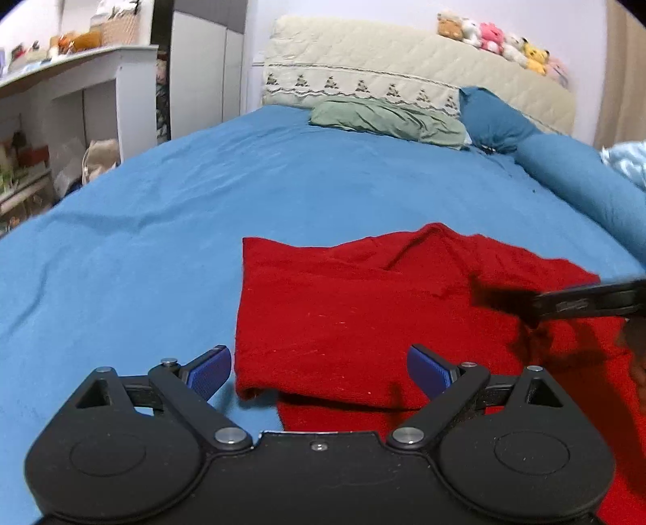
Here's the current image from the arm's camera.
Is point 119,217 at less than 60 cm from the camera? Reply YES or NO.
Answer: YES
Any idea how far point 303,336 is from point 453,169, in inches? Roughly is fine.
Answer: about 27 in
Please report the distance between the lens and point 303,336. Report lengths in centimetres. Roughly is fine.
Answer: about 19 cm
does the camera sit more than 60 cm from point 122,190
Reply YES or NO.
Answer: NO
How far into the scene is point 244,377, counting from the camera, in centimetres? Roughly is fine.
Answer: about 15 cm
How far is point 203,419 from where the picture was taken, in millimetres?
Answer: about 65 mm
